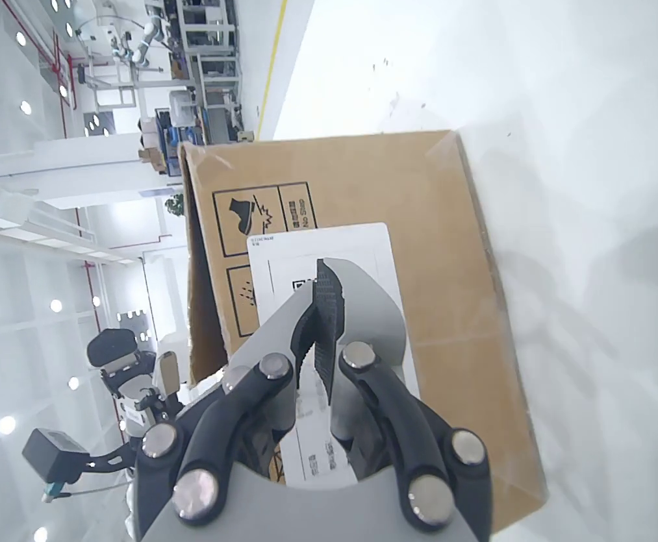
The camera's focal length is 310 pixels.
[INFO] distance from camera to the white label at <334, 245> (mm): 150
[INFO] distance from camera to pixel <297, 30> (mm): 2115
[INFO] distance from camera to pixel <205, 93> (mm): 4777
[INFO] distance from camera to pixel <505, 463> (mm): 163
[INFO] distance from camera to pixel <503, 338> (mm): 171
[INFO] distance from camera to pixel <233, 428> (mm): 67
